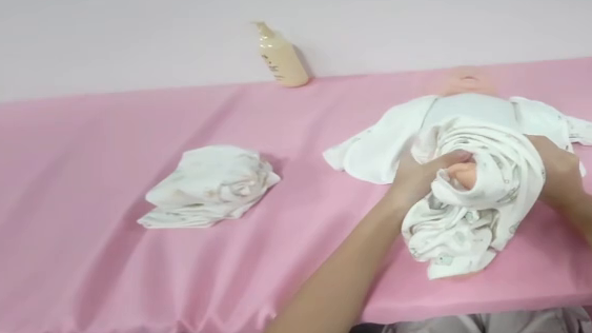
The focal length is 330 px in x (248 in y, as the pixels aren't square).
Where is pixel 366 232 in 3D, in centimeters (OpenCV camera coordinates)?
(5.8, 8.1, 31.6)

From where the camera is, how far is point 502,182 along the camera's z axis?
0.22m

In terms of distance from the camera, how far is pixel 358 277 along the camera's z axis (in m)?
0.30

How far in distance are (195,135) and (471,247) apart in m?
0.66

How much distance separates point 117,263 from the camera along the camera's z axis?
1.733 feet

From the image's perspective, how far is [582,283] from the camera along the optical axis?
223mm

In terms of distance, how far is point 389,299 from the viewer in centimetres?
30.9

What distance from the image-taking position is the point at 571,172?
0.816ft

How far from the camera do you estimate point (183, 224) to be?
54.9 centimetres

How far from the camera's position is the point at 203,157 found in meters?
0.61

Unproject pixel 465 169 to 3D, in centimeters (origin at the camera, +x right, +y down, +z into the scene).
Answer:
(12.8, -0.1, 25.0)

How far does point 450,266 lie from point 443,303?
5.8 cm

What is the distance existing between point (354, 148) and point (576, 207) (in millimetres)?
346

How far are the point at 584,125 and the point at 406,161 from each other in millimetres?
318

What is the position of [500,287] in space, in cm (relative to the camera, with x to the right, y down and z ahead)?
(17.7, 15.2, 26.0)

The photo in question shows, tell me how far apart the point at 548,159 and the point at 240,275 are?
14.64 inches

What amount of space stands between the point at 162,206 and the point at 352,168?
0.809 ft

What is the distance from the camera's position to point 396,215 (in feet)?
1.02
